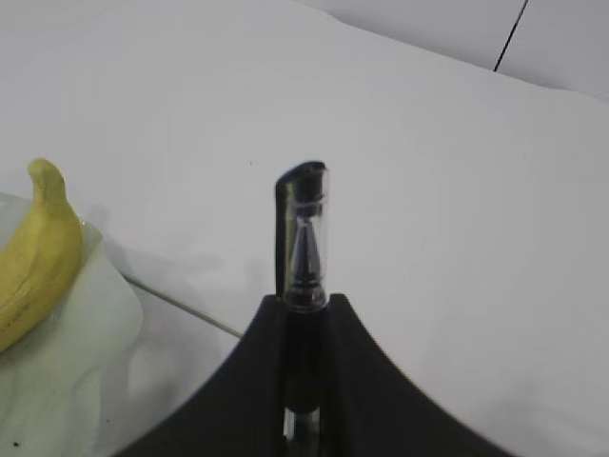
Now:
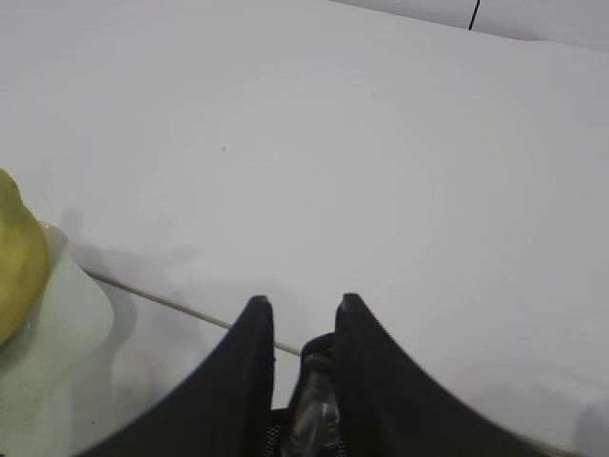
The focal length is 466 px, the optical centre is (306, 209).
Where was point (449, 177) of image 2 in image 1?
[467, 214]
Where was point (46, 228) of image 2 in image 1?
[82, 224]
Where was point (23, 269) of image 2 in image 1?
[57, 263]
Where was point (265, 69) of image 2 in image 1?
[295, 88]
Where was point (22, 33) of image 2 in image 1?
[60, 26]
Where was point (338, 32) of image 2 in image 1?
[367, 60]
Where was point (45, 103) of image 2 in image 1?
[79, 98]
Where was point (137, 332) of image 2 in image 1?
[155, 335]
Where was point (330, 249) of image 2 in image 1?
[348, 273]
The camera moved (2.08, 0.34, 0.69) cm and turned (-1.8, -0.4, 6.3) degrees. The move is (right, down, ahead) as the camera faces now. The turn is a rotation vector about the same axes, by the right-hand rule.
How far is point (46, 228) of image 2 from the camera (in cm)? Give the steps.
In image 1: (82, 224)
Lens distortion: small
Without the rotation = (82, 224) rotated by (1.8, 0.4, -6.3) degrees = (88, 234)
Parallax in x = 88 - 46 = 42 px
Pixels from centre = 88 - 306 = -218 px
Depth = (focal length * move right - pixels from centre * move ahead) / parallax = (466 * 2.08 - (-218) * 0.69) / 42 = (969.28 - (-150.42)) / 42 = 1119.7 / 42 = 26.7 cm
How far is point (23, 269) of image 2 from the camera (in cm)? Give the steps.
In image 1: (57, 263)
Lens distortion: small
Without the rotation = (57, 263) rotated by (1.8, 0.4, -6.3) degrees = (69, 275)
Parallax in x = 69 - 23 = 46 px
Pixels from centre = 69 - 306 = -237 px
Depth = (focal length * move right - pixels from centre * move ahead) / parallax = (466 * 2.08 - (-237) * 0.69) / 46 = (969.28 - (-163.53)) / 46 = 1132.81 / 46 = 24.6 cm
